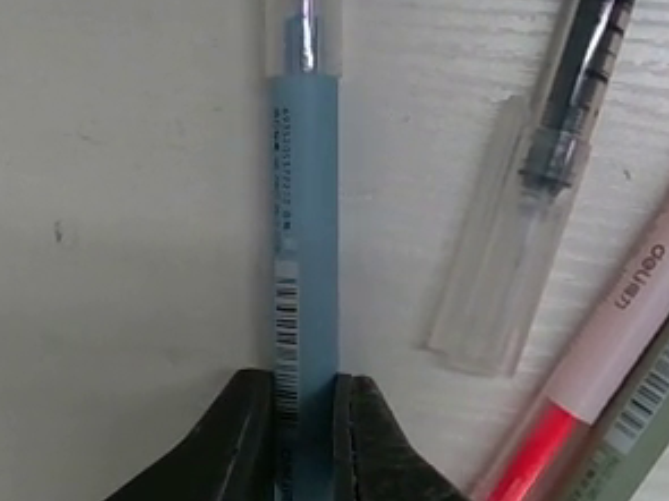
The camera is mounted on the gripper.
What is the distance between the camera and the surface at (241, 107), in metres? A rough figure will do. approx. 0.15 metres
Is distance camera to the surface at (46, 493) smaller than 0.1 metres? no
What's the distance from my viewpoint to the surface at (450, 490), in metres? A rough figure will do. approx. 0.09 metres
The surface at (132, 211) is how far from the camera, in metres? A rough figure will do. approx. 0.15 metres
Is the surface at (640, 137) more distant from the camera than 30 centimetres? no
